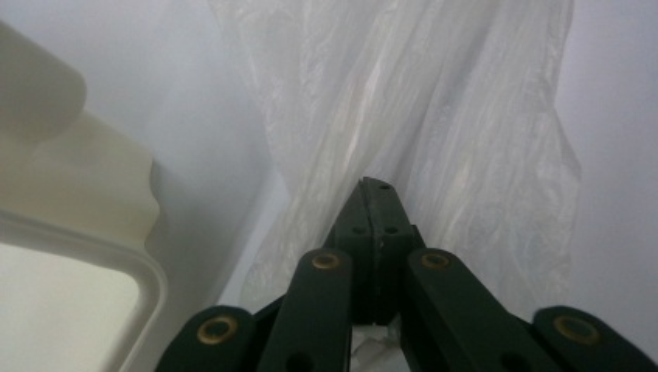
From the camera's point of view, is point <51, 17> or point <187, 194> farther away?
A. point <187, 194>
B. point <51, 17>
B
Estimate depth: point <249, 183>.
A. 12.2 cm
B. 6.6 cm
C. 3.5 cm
A
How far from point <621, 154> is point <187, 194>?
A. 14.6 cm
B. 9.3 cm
A
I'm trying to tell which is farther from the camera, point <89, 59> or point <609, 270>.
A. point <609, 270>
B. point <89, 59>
B
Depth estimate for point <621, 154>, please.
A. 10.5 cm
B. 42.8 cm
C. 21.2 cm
A
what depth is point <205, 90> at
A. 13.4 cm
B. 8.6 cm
A
